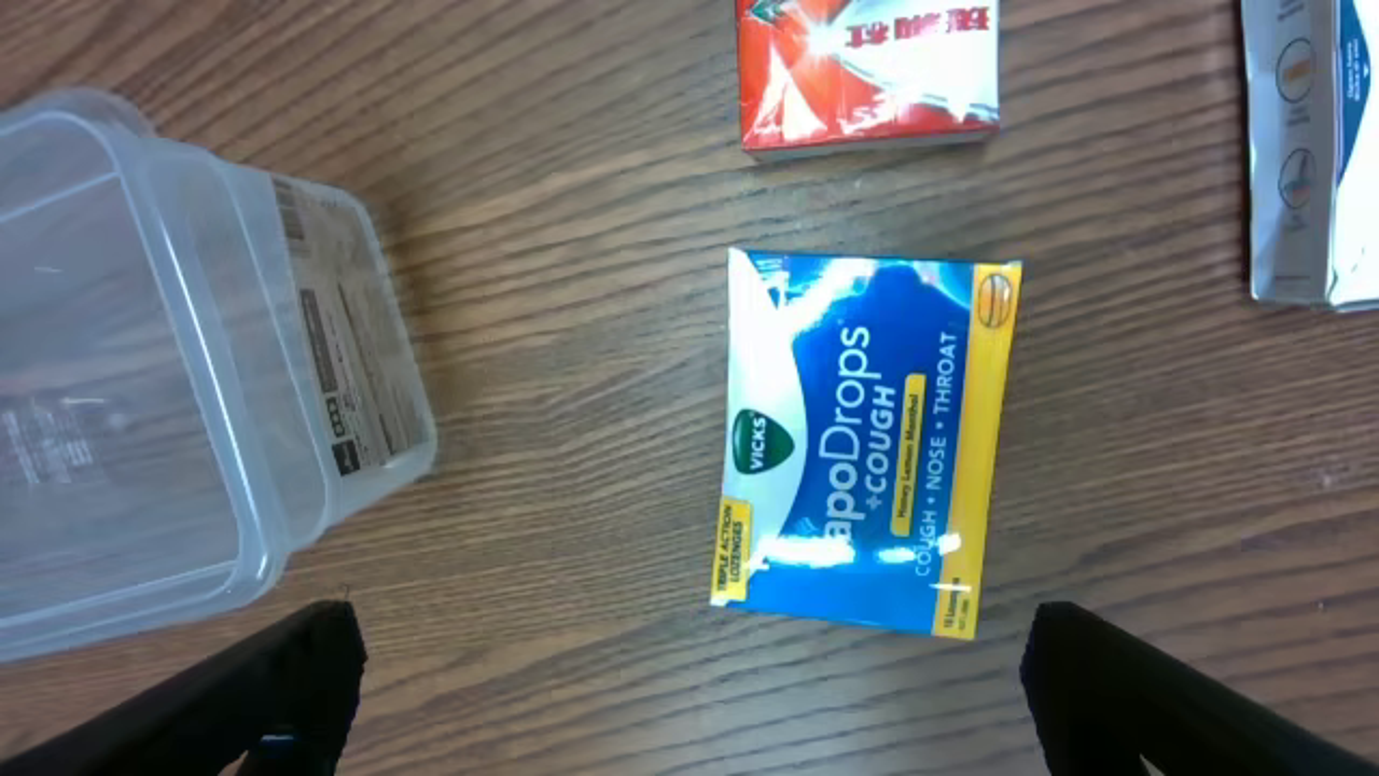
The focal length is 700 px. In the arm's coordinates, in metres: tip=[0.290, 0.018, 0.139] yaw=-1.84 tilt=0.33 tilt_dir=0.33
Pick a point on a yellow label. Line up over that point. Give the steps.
Yellow label: at (735, 509)
Spot straight below the gripper: (761, 443)
Gap right in the picture ≈ -0.008 m
Gap up in the picture ≈ -0.021 m
Picture right, in the arm's axes = (cos(yaw), sin(yaw)) = (cos(-1.84), sin(-1.84)) = (-0.266, -0.964)
Picture up, in the arm's axes = (-sin(yaw), cos(yaw)) = (0.964, -0.266)
Move = gap right × picture right + gap up × picture up = -0.008 × (-0.266, -0.964) + (-0.021) × (0.964, -0.266) = (-0.018, 0.013) m
Target = tip + move = (0.290, 0.018) + (-0.018, 0.013) = (0.272, 0.031) m
Length of the move = √((-0.018)² + 0.013²) = 0.022 m
Lined up before moving (within 0.02 m)? 0.022 ≥ 0.02, so no
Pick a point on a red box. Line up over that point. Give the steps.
Red box: at (869, 74)
Spot straight below the gripper: (761, 443)
Gap right in the picture ≈ 0.027 m
Gap up in the picture ≈ 0.105 m
Picture right, in the arm's axes = (cos(yaw), sin(yaw)) = (cos(-1.84), sin(-1.84)) = (-0.266, -0.964)
Picture up, in the arm's axes = (-sin(yaw), cos(yaw)) = (0.964, -0.266)
Move = gap right × picture right + gap up × picture up = 0.027 × (-0.266, -0.964) + 0.105 × (0.964, -0.266) = (0.094, -0.054) m
Target = tip + move = (0.290, 0.018) + (0.094, -0.054) = (0.384, -0.036) m
Length of the move = √(0.094² + (-0.054)²) = 0.108 m
Lined up before moving (within 0.02 m)? 0.108 ≥ 0.02, so no
